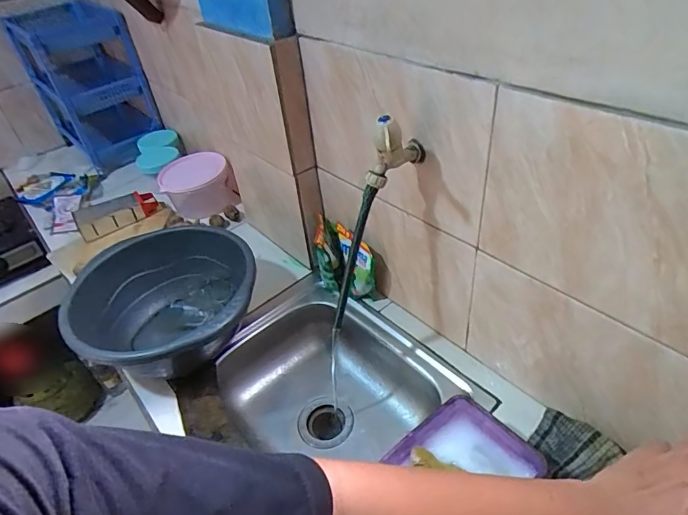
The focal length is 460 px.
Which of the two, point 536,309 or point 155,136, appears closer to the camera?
point 536,309

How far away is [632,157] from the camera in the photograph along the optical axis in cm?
46.2

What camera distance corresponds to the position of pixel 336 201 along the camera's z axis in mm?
949

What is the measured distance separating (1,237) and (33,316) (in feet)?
1.024

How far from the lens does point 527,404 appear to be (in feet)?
2.507

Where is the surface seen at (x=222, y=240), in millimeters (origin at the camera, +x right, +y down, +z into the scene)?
(-261, -36, 985)

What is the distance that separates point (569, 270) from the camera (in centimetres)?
59.1

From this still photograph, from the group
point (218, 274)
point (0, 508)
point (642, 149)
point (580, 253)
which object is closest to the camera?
point (0, 508)

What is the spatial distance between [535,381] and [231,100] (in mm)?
842

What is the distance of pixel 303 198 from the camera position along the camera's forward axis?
100.9cm

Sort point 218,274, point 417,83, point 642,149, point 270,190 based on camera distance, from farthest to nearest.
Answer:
point 270,190, point 218,274, point 417,83, point 642,149

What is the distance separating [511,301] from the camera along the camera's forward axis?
0.710 m

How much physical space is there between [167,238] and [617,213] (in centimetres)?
85.7

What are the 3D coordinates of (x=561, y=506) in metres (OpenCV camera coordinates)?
(0.179, 0.205, 0.378)

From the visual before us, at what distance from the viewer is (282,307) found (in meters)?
1.019

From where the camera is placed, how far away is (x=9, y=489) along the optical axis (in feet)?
0.691

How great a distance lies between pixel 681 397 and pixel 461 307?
1.129 ft

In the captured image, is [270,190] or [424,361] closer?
[424,361]

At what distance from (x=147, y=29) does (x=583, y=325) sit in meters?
1.288

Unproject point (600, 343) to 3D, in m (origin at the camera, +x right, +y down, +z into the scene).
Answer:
(0.342, 0.115, 0.611)

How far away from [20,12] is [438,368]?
1.658m

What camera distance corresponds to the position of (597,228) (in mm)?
530

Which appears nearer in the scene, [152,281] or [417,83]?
[417,83]
